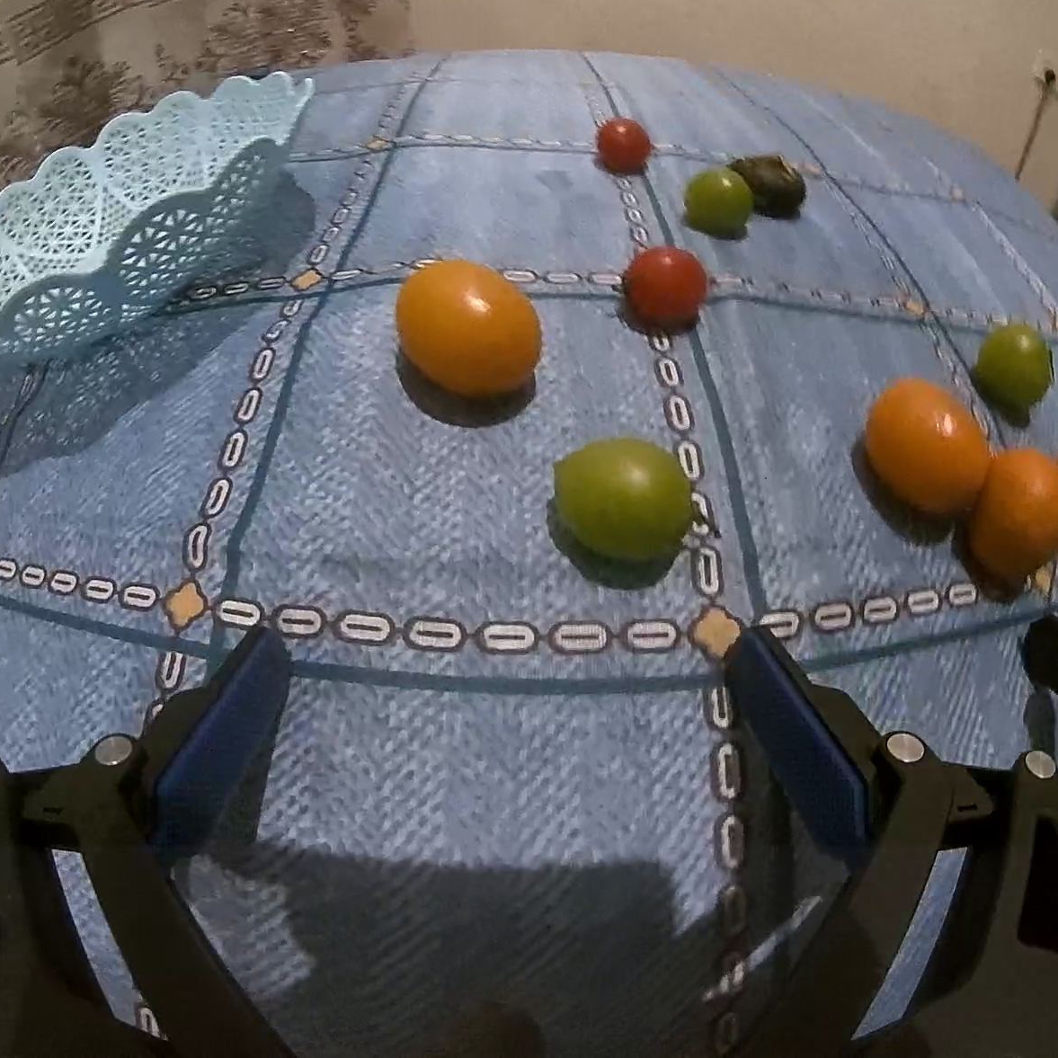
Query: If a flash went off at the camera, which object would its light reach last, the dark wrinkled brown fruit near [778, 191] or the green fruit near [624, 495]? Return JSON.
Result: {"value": "the dark wrinkled brown fruit"}
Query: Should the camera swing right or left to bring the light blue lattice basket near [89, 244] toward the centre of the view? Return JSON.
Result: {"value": "left"}
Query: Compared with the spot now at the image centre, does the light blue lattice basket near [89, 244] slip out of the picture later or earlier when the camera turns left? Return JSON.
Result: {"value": "later"}
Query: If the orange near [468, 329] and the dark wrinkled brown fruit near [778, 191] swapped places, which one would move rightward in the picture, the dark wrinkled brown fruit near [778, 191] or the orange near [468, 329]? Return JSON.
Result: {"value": "the orange"}
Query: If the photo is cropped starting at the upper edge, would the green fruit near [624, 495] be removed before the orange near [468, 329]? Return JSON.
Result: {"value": "no"}
